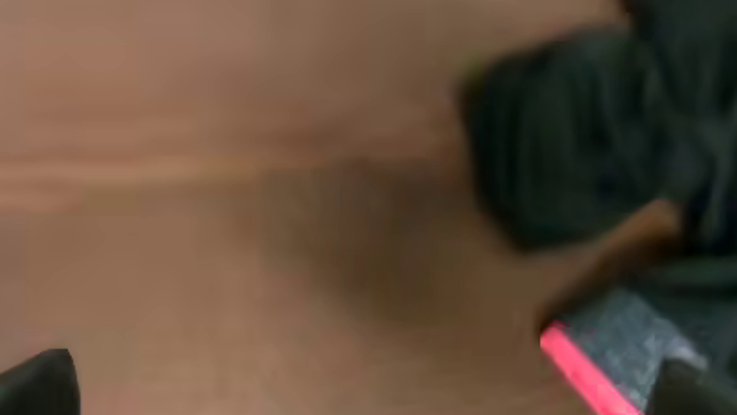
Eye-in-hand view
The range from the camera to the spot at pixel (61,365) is 92 mm.
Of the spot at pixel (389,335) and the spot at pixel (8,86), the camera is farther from the spot at pixel (8,86).
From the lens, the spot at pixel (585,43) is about 302 mm away.
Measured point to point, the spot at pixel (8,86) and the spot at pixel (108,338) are 164 mm apart.
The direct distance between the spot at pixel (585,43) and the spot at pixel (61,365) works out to 288 mm.
